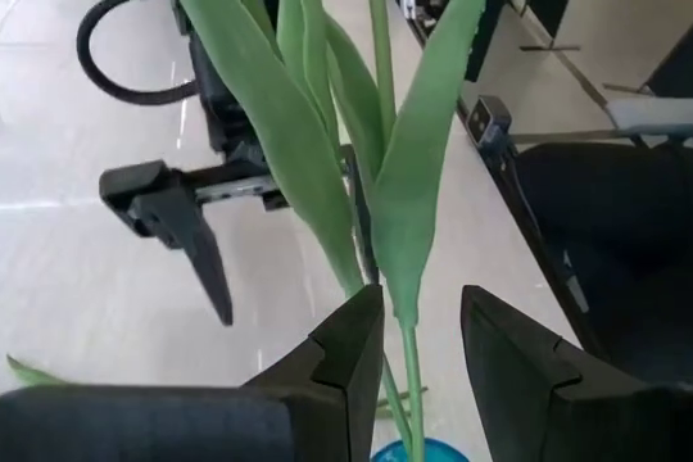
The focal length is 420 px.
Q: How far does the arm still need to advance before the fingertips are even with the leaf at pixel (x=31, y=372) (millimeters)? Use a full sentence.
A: Depth-wise, along the approach, the leaf at pixel (x=31, y=372) lies in front of the fingers by 132mm.
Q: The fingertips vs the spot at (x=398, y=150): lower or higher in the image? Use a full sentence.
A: The fingertips are lower in the image.
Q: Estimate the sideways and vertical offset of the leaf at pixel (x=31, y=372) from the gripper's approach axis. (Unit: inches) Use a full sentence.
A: Aligning the claw with the leaf at pixel (x=31, y=372) in the gripper's own frame takes 9.9in left and 5.0in down.
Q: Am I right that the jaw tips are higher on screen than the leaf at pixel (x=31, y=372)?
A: Yes.
